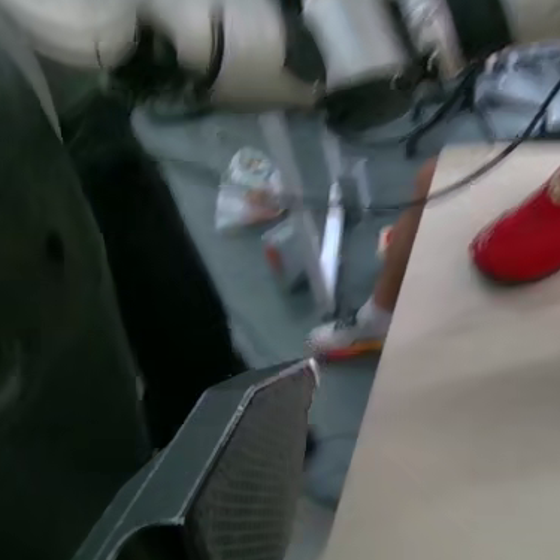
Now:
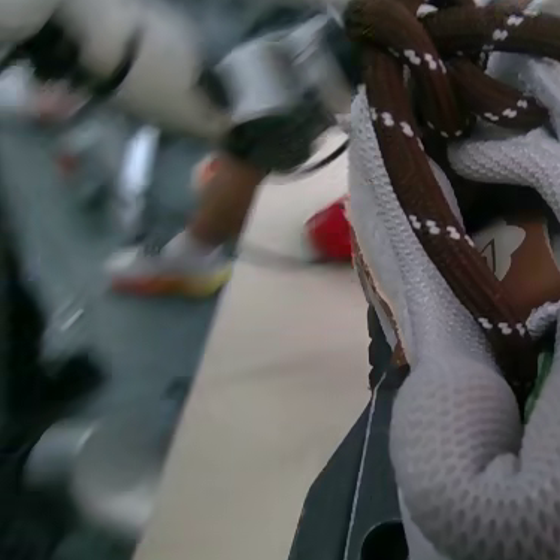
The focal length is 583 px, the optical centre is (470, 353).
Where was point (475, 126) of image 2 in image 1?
moved
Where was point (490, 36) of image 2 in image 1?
moved
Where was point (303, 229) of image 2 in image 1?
[466, 252]
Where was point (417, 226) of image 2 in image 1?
moved
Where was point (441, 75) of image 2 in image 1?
moved
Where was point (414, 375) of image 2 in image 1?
moved
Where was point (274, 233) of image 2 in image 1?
[436, 262]
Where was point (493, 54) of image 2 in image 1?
moved
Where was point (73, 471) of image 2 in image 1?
hidden
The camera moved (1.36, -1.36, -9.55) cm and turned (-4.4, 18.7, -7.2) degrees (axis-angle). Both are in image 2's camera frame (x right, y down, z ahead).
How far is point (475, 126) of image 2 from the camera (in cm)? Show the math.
Same point in image 1: it moved, so can't triangulate
Depth ≈ 7.4 cm
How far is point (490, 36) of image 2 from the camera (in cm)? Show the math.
Same point in image 1: it moved, so can't triangulate
Depth ≈ 7.1 cm
